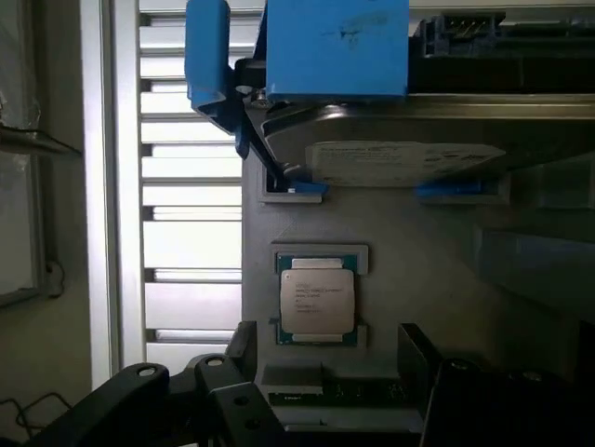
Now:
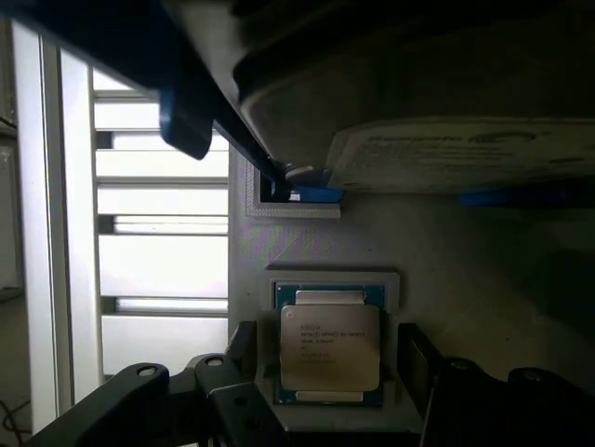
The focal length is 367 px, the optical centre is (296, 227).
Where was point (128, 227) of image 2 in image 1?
[165, 216]
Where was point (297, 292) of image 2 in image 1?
[293, 260]
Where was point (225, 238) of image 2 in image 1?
[239, 223]
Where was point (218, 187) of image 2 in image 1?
[233, 185]
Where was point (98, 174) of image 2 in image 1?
[143, 175]
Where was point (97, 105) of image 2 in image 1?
[142, 124]
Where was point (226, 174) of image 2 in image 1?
[239, 175]
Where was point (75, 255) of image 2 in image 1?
[125, 237]
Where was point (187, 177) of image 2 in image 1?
[209, 177]
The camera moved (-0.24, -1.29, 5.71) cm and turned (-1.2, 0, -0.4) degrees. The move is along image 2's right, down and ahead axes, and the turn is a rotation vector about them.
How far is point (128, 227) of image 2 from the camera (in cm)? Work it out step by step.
In image 1: (165, 216)
Lens distortion: small
Corrected for the turn = (165, 216) rotated by (1.2, 0, 0.4) degrees = (165, 207)
Shift in x = 165 − 128 = 37 px
Pixels from centre = 165 − 296 = -131 px
Depth = (focal length × move right − pixels from centre × move ahead) ÷ shift = (367 × (-0.24) − (-131) × 5.71) ÷ 37 = (-88.08 − (-748.01)) ÷ 37 = 659.93 ÷ 37 = 17.8 cm
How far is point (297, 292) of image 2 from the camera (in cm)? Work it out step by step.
In image 1: (293, 260)
Lens distortion: small
Corrected for the turn = (293, 260) rotated by (1.2, 0, 0.4) degrees = (293, 252)
Shift in y = 252 − 292 = -40 px
Pixels from centre = 252 − 227 = 25 px
Depth = (focal length × move down − pixels from centre × move ahead) ÷ shift = (367 × (-1.29) − 25 × 5.71) ÷ (-40) = (-473.43 − 142.75) ÷ (-40) = -616.18 ÷ (-40) = 15.4 cm
